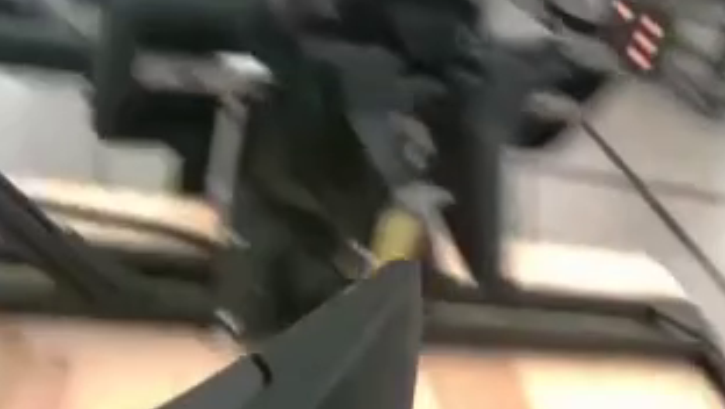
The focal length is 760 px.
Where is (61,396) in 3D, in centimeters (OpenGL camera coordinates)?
(-17.8, -11.5, -50.6)

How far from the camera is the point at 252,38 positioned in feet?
0.846

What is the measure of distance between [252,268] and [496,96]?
0.357m

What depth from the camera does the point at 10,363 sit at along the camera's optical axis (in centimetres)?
52.4

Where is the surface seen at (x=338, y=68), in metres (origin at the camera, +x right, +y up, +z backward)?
(-0.007, 0.044, -0.246)

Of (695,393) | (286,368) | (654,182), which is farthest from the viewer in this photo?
(654,182)

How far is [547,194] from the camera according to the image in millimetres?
3054

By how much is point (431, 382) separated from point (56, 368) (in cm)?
24.9

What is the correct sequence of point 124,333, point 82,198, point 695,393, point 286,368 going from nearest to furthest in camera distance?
1. point 286,368
2. point 124,333
3. point 695,393
4. point 82,198

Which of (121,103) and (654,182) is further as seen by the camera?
(654,182)

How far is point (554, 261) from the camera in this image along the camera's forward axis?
74.7cm

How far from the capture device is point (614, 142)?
143.68 inches

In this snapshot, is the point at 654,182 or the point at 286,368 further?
the point at 654,182

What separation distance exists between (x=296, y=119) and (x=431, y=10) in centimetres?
6.1

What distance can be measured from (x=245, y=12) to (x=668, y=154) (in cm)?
375.6

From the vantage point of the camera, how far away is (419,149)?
27.4 centimetres

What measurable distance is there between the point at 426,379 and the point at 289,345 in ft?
1.685

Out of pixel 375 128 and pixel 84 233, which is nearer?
pixel 375 128

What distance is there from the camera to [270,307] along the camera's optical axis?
57.6 cm

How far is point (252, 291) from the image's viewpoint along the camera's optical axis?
580 millimetres

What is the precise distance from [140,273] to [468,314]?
0.843ft

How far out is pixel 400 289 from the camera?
97 millimetres

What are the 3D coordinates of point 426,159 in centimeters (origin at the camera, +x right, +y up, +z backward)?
(2.4, 1.6, -27.3)
